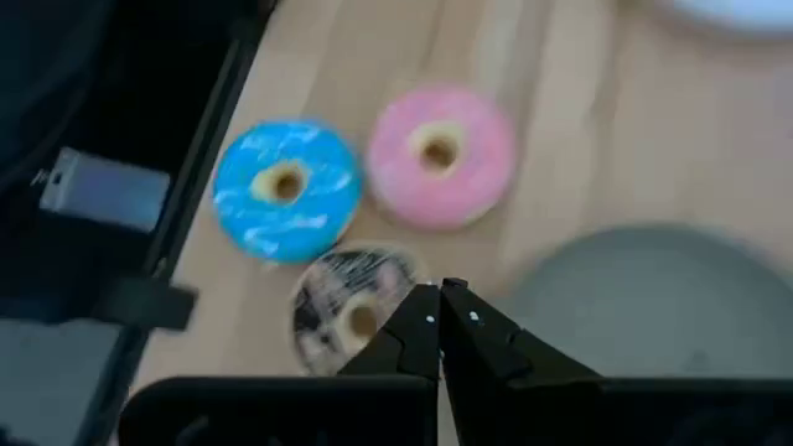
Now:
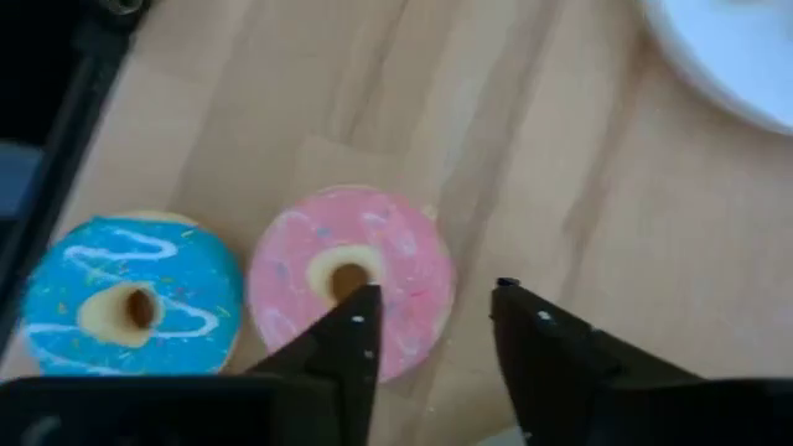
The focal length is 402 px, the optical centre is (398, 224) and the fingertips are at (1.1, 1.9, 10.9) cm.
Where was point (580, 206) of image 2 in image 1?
[600, 93]
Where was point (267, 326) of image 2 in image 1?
[383, 177]
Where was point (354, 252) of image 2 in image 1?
[441, 126]
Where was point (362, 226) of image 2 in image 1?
[445, 108]
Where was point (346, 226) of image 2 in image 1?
[434, 108]
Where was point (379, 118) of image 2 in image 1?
[443, 52]
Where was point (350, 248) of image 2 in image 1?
[438, 122]
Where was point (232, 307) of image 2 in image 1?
[356, 173]
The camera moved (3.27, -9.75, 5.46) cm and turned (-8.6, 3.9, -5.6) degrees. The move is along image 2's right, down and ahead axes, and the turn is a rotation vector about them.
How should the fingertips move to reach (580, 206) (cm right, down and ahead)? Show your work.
Same point in image 1: (600, 93)
Lens distortion: small
With the camera's turn undone = (600, 93) rotated by (8.6, -3.9, 5.6) degrees = (592, 48)
Parallax in y = 48 - 206 = -158 px
Pixels from centre = 48 - 224 = -176 px
Depth = (focal length × move down - pixels from centre × move ahead) / parallax = (402 × (-9.75) - (-176) × 5.46) / (-158) = (-3919.5 - (-960.96)) / (-158) = -2958.54 / (-158) = 18.7 cm
Right of the camera = (x - centre x) × depth / focal length = (580 - 398) × 18.7 / 402 = 8.5 cm
Down from the camera = (y - centre y) × depth / focal length = (206 - 224) × 18.7 / 402 = -0.8 cm
Offset = (right, down, depth) - fingertips = (8.5, -0.8, 18.7) - (1.1, 1.9, 10.9) = (7.4, -2.7, 7.8) cm
Would the fingertips close on that exact spot? no
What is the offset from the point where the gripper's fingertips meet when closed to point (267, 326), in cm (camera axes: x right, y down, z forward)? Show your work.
Same point in image 1: (383, 177)
Lens distortion: small
With the camera's turn undone = (383, 177) rotated by (8.6, -3.9, 5.6) degrees = (362, 111)
Parallax in y = 111 - 326 = -215 px
Pixels from centre = 111 - 224 = -113 px
Depth = (focal length × move down - pixels from centre × move ahead) / parallax = (402 × (-9.75) - (-113) × 5.46) / (-215) = (-3919.5 - (-616.98)) / (-215) = -3302.52 / (-215) = 15.4 cm
Right of the camera = (x - centre x) × depth / focal length = (267 - 398) × 15.4 / 402 = -5.0 cm
Down from the camera = (y - centre y) × depth / focal length = (326 - 224) × 15.4 / 402 = 3.9 cm
Offset = (right, down, depth) - fingertips = (-5.0, 3.9, 15.4) - (1.1, 1.9, 10.9) = (-6.1, 2.0, 4.5) cm
Would the fingertips close on that exact spot? no
